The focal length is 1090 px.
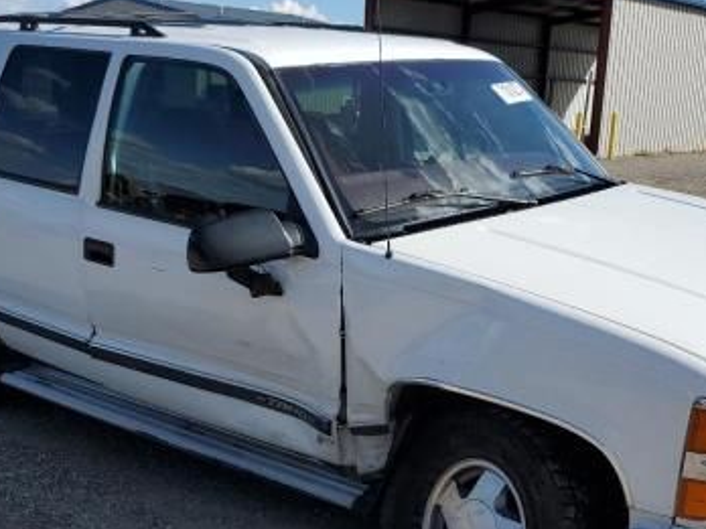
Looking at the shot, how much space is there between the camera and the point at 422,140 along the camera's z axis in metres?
4.25

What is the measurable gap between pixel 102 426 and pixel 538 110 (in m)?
2.69

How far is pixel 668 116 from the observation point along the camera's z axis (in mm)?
32437

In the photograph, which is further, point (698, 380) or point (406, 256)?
point (406, 256)

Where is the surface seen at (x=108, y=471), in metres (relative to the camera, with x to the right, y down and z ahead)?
(-1.12, 0.95, 5.02)

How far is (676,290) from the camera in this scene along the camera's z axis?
3.29m

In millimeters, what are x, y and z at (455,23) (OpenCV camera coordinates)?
(3025, -7071, 32617)

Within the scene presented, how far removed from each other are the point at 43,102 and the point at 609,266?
281cm

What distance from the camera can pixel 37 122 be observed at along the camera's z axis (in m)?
5.07

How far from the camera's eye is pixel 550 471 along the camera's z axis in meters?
3.21

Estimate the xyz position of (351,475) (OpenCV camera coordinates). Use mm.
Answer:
(-4, 765, 3933)

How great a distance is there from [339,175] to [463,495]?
121 centimetres

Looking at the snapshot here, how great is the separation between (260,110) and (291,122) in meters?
0.13

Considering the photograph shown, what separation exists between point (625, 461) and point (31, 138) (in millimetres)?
3244

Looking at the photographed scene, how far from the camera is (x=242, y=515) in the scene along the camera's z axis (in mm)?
4543

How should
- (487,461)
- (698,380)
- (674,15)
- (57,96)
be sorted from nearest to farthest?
(698,380) < (487,461) < (57,96) < (674,15)

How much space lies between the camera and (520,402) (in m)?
3.21

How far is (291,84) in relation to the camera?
4.16 meters

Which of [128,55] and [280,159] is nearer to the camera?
[280,159]

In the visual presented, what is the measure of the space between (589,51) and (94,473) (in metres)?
34.3

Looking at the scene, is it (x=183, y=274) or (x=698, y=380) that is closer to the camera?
(x=698, y=380)

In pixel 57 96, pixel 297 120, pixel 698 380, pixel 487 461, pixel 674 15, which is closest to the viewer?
pixel 698 380

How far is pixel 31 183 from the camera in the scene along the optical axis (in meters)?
5.03
